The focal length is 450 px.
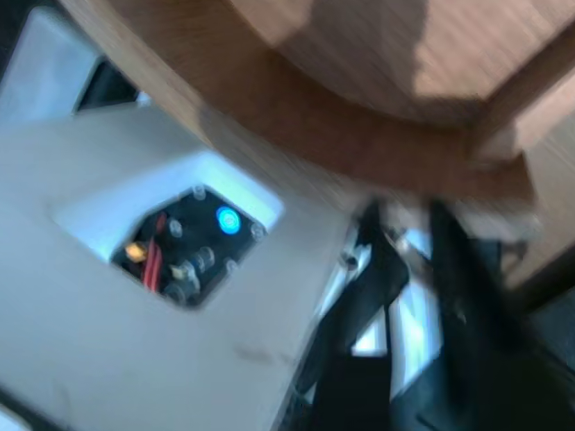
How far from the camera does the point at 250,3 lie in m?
0.275

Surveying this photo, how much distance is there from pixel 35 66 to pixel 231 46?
0.535 ft

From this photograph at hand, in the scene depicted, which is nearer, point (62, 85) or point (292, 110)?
point (292, 110)

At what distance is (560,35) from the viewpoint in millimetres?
220

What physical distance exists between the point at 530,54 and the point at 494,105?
0.111 feet

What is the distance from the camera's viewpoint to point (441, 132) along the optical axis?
261 millimetres

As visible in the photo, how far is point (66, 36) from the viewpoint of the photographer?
0.317 m

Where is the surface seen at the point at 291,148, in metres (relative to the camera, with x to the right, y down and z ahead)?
(0.002, -0.029, 0.196)

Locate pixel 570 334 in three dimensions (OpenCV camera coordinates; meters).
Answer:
(0.424, 0.180, 0.619)

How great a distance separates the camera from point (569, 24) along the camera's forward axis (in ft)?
0.715

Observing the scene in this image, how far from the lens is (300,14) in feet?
0.884

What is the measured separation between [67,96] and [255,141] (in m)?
0.203

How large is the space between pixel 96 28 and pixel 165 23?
0.032 metres

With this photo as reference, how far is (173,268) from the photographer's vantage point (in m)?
0.368

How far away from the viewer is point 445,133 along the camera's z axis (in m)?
0.261

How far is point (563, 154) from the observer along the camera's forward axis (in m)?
0.724

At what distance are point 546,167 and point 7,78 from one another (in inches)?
30.39

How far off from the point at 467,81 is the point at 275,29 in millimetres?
122

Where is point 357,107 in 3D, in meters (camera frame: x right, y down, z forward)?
(0.045, -0.068, 0.278)
